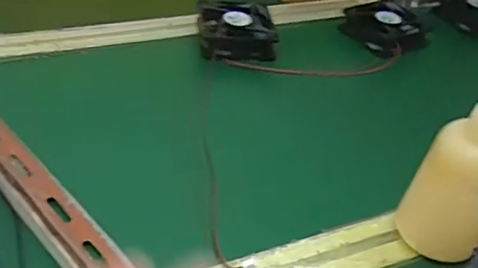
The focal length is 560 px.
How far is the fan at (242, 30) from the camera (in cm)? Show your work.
Edges: (198, 33), (277, 33)
Actual span ≈ 8.7 cm
Span in pixels = 277 - 198 = 79 px
Depth = focal length · actual span / span in pixels = 560 · 8.7 / 79 = 61.7 cm
